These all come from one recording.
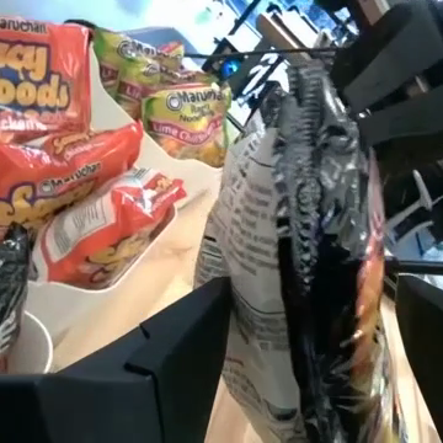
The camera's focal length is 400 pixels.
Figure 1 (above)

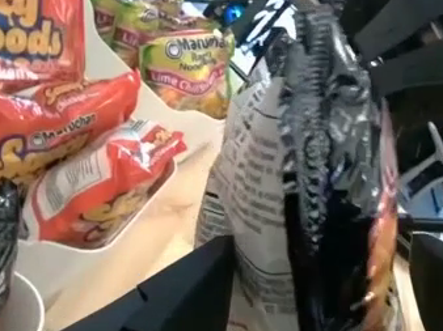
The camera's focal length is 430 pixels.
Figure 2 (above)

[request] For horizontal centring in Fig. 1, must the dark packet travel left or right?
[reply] left
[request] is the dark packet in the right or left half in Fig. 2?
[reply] right
